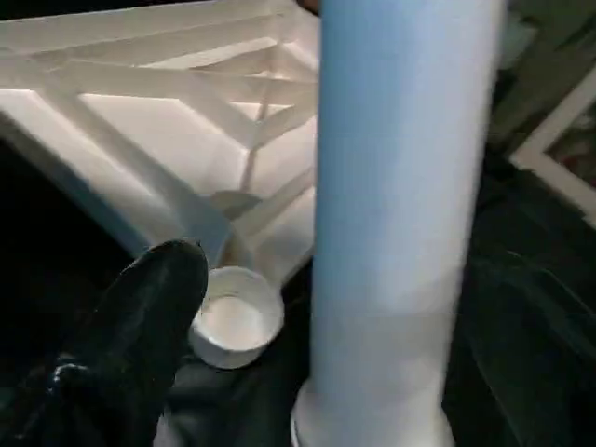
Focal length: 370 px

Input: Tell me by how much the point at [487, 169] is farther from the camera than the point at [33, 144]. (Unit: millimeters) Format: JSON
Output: {"result_mm": 280}
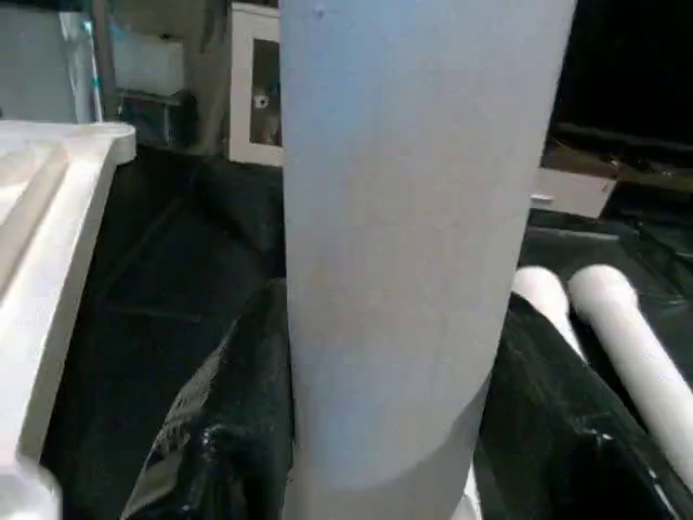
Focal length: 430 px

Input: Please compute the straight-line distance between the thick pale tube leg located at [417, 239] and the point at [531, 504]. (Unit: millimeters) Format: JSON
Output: {"result_mm": 48}
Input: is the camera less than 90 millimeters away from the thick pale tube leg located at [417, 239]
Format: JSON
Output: {"result": true}
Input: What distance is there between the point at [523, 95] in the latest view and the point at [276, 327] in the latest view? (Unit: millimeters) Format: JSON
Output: {"result_mm": 55}
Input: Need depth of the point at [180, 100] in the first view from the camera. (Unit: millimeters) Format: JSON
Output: {"result_mm": 370}
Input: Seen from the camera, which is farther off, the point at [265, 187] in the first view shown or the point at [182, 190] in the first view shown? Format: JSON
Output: {"result": "point at [265, 187] in the first view shown"}
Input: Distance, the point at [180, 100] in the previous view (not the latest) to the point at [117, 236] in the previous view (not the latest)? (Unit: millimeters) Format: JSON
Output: {"result_mm": 171}
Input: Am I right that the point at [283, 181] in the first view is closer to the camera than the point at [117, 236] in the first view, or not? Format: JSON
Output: {"result": false}
